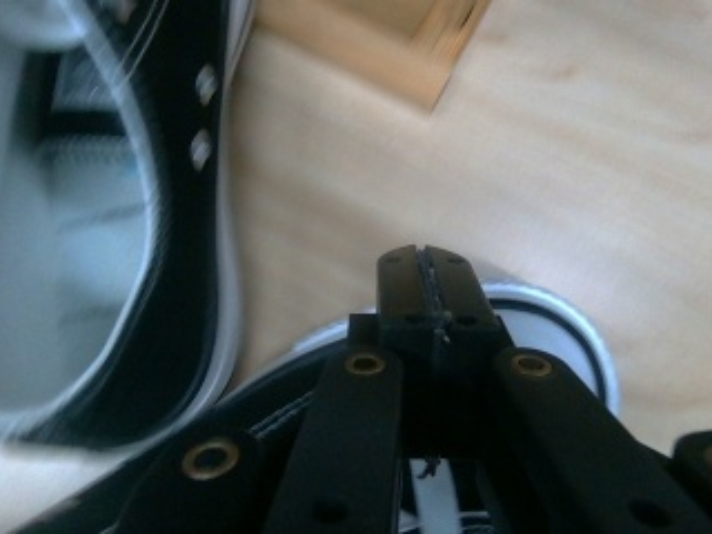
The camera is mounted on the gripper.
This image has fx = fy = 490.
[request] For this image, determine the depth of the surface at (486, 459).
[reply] 77 mm
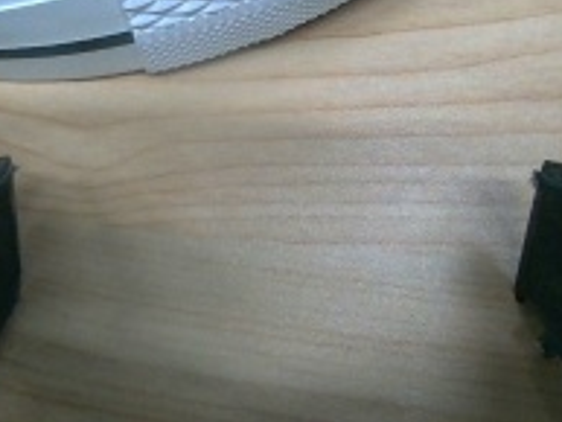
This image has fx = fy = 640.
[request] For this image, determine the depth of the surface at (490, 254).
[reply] 108 mm
